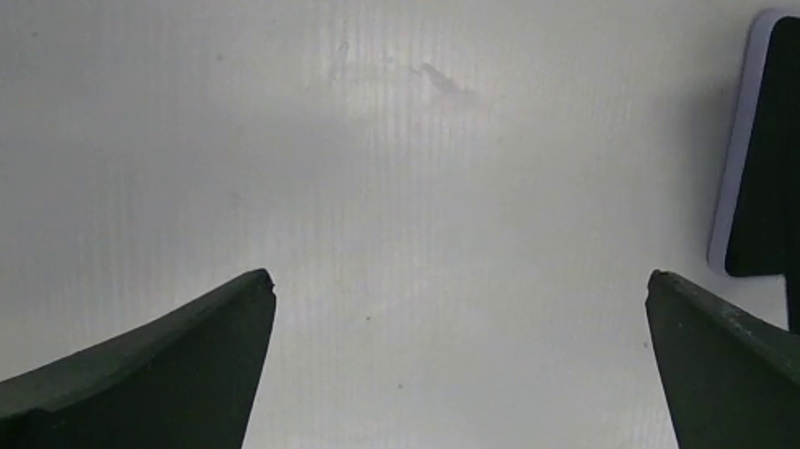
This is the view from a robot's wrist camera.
the phone seen at (797, 74) side-to-side offset ... Right 0.179 metres.
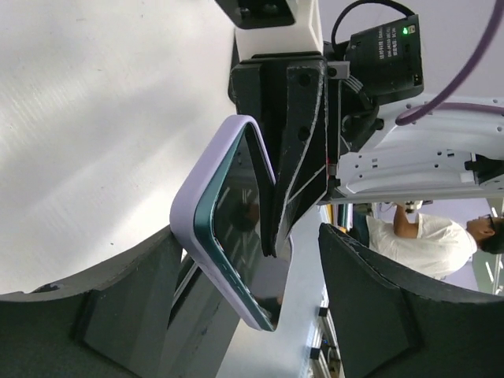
the phone seen at (217, 206) side-to-side offset ... Left 0.011 metres.
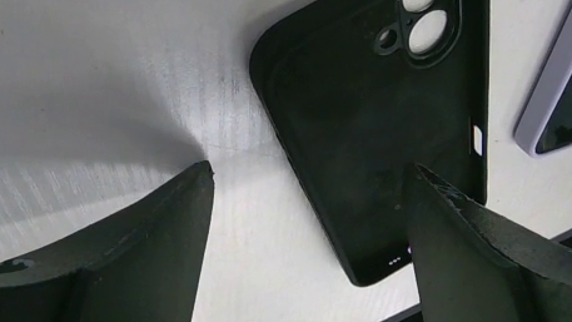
the black phone case seen at (361, 108) side-to-side offset ... Right 0.017 metres.
